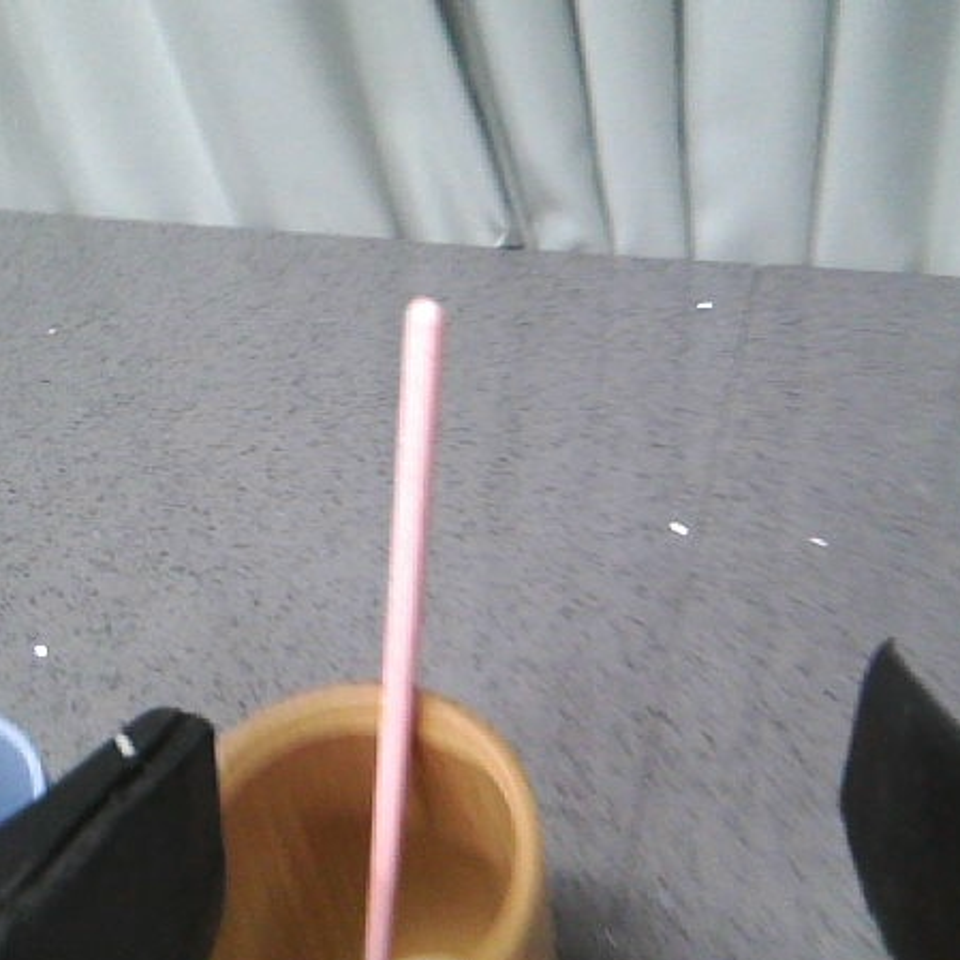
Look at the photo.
Q: Left or right of the gripper: the cup @ column 323, row 728? Tell me briefly.
A: The cup @ column 323, row 728? left.
Q: How much more forward travel do the fingers need to be level with the cup @ column 323, row 728 in m? Tell me briefly.
A: It's 0.114 metres.
